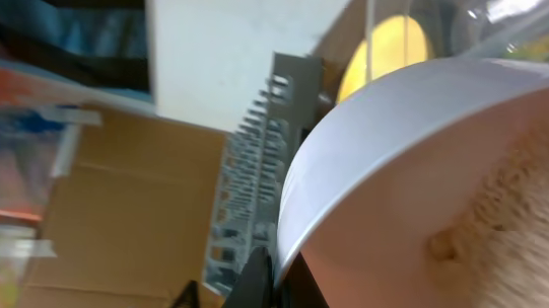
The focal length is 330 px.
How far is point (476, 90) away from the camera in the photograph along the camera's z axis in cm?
6.8

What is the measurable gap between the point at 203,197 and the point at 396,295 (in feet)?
3.52

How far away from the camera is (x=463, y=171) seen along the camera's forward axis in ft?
0.44

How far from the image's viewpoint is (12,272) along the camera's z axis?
3.102ft

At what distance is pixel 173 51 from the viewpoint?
32.13 inches

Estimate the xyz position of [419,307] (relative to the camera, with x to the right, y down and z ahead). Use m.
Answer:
(0.064, 0.068, 0.145)

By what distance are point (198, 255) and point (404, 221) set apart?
106.4 cm

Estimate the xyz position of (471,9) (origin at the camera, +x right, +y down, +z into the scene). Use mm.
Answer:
(173, -127, 287)

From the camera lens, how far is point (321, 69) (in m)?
0.66

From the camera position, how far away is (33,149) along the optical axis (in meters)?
1.04

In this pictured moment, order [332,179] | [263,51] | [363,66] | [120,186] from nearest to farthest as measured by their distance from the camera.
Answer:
[332,179]
[363,66]
[263,51]
[120,186]

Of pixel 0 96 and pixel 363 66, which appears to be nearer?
pixel 363 66

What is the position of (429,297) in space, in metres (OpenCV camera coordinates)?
(0.069, 0.064, 0.147)

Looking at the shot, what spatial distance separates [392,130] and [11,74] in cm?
136.7

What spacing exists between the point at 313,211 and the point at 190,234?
1118 mm

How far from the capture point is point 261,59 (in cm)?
79.6

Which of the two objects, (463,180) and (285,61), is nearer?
(463,180)

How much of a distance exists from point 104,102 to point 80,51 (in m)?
0.19

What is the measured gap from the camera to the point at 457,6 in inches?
11.29

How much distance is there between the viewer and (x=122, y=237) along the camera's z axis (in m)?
1.05

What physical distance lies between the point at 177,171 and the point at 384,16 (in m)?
1.01

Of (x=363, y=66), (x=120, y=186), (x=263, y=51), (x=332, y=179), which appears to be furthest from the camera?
(x=120, y=186)

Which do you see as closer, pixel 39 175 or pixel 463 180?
pixel 463 180
